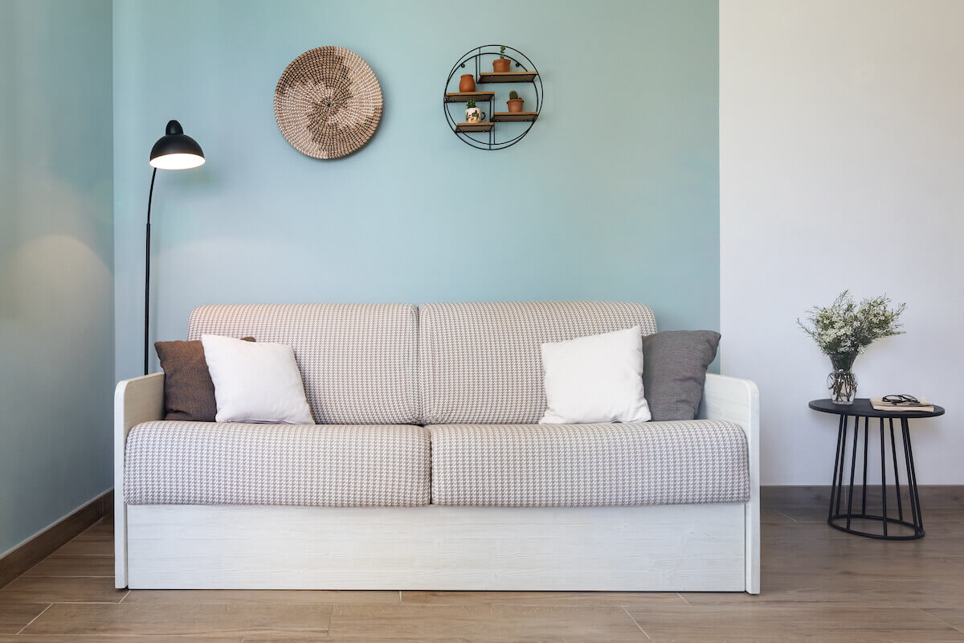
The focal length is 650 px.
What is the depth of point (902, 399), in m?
2.562
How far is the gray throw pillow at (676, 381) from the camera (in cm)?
219.7
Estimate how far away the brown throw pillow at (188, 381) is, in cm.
218.8
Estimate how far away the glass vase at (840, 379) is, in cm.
259.2
